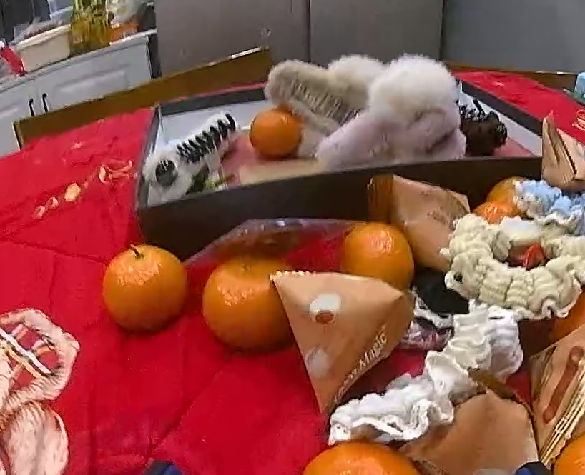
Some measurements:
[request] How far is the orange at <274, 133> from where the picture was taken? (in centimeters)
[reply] 31.7 centimeters
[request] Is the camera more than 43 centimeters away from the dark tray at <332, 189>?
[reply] no
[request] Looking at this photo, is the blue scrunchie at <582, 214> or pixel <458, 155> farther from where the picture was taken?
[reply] pixel <458, 155>
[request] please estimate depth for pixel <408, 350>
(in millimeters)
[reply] 162 millimeters
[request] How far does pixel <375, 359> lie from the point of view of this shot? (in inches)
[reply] 5.3 inches
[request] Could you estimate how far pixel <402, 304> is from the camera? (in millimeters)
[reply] 134 millimeters
